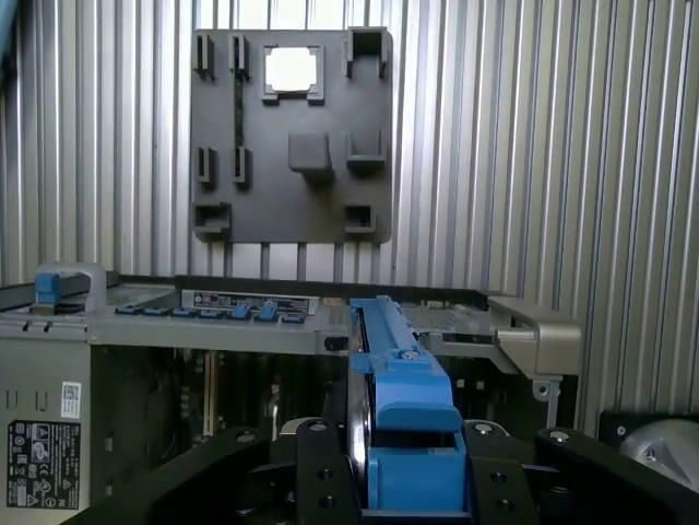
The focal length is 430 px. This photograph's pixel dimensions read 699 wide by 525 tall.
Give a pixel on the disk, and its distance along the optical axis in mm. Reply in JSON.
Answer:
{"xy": [395, 378], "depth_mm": 103}

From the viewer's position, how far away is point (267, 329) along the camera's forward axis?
0.955 feet

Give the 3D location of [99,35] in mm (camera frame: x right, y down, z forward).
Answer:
(-262, -238, 440)

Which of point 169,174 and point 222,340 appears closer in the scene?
point 222,340

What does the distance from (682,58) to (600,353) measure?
1.083 ft

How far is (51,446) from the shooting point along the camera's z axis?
30.0cm

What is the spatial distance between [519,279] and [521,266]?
14 millimetres

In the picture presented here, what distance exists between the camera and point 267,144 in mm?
442

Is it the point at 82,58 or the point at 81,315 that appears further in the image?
the point at 82,58

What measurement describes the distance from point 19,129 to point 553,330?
0.545 meters

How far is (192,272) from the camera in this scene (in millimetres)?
455

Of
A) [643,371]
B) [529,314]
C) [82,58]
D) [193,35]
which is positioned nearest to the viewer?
[529,314]

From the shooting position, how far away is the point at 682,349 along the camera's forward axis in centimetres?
47.6

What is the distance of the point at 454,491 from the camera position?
0.294 ft

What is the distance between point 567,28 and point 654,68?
10.4cm

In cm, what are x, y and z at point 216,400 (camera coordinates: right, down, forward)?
(-14.0, 14.1, 44.2)

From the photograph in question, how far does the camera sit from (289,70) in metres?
0.425

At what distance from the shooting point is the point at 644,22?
0.450 m
